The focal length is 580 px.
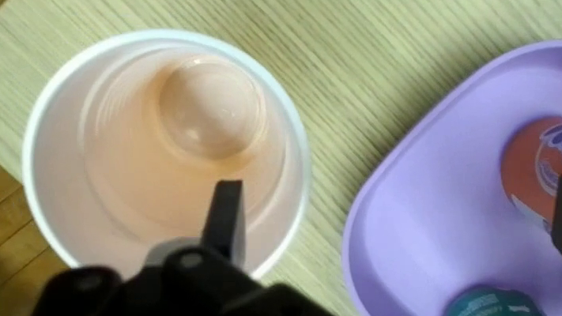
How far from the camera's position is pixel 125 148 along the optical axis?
0.26m

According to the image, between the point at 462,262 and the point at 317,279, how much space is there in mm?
81

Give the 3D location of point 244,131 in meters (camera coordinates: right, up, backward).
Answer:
(-0.019, 0.014, -0.308)

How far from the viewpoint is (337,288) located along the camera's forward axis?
33.1 centimetres

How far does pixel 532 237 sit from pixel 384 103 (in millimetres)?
110

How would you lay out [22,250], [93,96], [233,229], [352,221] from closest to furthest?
[233,229]
[93,96]
[352,221]
[22,250]

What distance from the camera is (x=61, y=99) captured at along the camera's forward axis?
0.611 feet

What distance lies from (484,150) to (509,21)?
0.07 meters

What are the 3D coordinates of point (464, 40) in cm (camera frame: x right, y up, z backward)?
(9.5, 6.1, -29.6)

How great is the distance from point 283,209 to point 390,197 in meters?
0.12

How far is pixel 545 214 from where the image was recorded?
0.858 ft

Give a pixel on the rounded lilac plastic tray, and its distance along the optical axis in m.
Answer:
(452, 205), 0.312 m

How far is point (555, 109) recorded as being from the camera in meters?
0.30

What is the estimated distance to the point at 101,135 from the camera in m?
0.23

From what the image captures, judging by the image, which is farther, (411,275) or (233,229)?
(411,275)

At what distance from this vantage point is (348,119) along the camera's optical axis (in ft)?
1.01

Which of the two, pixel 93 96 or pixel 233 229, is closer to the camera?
pixel 233 229

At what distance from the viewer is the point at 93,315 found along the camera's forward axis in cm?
10.0
